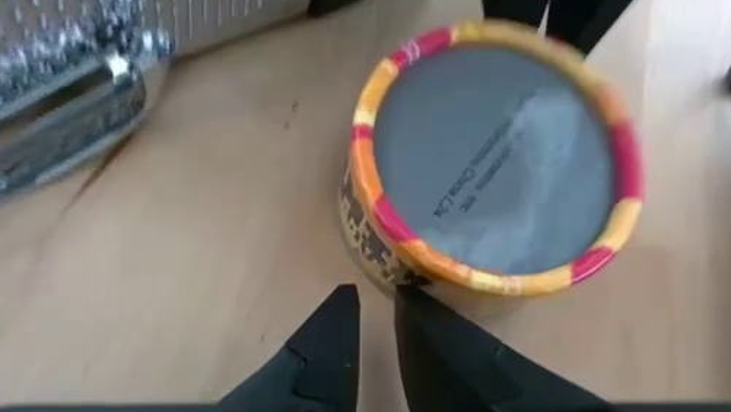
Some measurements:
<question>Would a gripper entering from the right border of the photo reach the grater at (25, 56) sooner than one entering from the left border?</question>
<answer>No</answer>
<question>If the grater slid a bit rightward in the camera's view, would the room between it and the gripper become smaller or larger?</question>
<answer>Smaller</answer>
